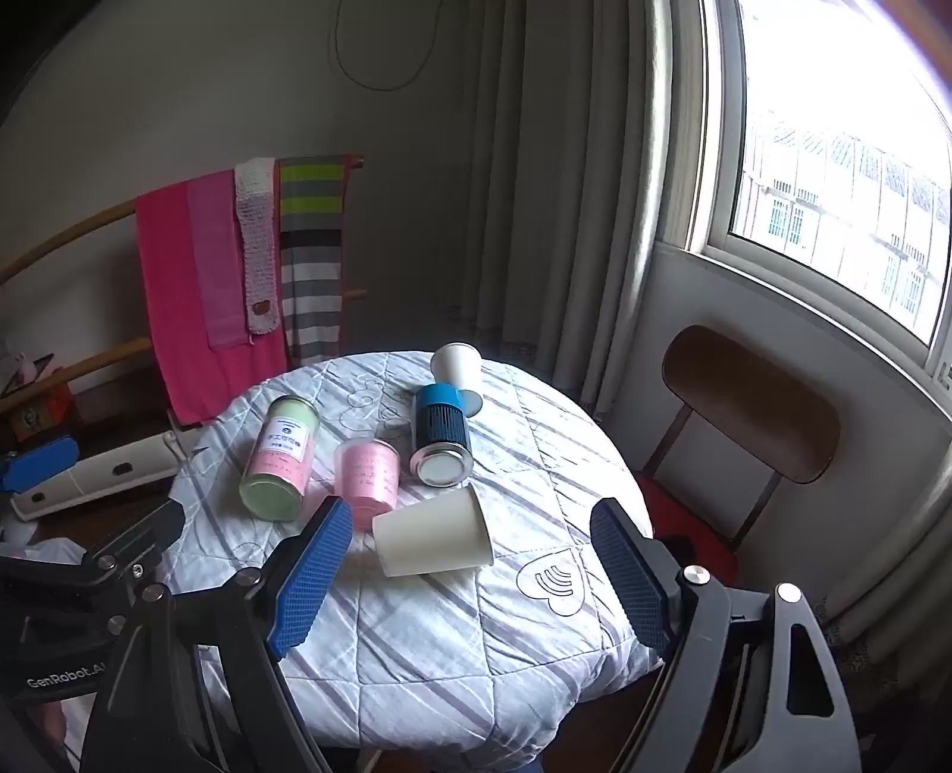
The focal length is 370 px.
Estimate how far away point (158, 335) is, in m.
0.86
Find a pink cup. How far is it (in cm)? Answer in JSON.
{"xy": [365, 462], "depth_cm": 33.4}
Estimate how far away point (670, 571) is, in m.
0.07
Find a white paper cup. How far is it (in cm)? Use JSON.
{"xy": [441, 533], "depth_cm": 27.1}
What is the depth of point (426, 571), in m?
0.28
